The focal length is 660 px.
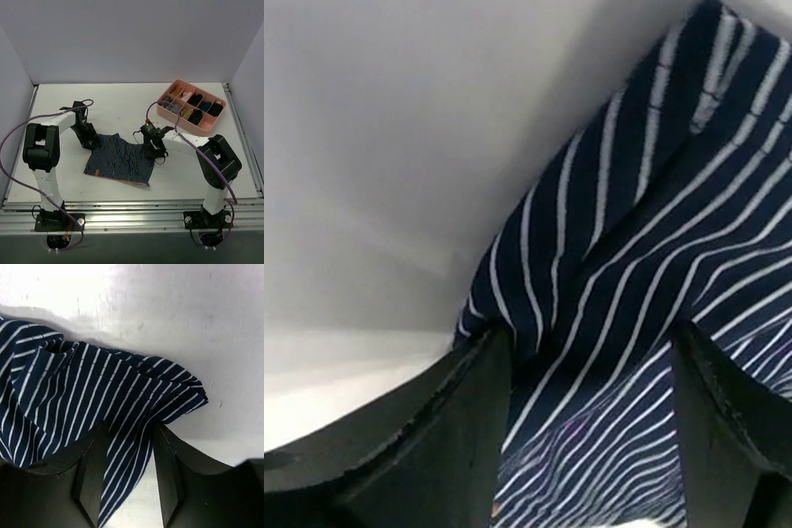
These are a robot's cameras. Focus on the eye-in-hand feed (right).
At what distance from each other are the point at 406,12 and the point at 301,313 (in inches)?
2.67

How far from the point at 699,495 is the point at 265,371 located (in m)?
0.094

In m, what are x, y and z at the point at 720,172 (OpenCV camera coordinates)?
(0.036, -0.017, 0.118)

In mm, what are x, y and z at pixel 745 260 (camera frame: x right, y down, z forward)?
(48, -1, 141)

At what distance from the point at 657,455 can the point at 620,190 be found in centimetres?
12.1

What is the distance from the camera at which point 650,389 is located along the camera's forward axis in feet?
0.576

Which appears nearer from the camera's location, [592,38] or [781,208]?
[592,38]

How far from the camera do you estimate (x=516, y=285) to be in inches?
5.21

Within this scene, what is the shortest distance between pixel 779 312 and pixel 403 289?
0.304 ft

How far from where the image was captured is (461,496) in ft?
0.344

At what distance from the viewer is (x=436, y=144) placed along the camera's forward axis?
104mm

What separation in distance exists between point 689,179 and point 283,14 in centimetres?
7.0

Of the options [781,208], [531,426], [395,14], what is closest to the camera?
[395,14]

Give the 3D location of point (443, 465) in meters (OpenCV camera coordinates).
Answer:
(-0.011, 0.028, 0.094)

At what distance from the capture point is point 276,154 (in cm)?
9.9

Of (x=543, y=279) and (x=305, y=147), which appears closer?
(x=305, y=147)

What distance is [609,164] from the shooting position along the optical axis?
0.367 feet

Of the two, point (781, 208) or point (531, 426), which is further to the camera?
point (531, 426)

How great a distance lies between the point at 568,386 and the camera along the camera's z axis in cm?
16.4

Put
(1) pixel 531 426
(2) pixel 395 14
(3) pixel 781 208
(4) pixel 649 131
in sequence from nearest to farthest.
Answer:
(2) pixel 395 14
(4) pixel 649 131
(3) pixel 781 208
(1) pixel 531 426

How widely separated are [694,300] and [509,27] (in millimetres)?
83

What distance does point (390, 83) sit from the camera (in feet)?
0.305

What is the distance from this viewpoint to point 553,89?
9.9cm
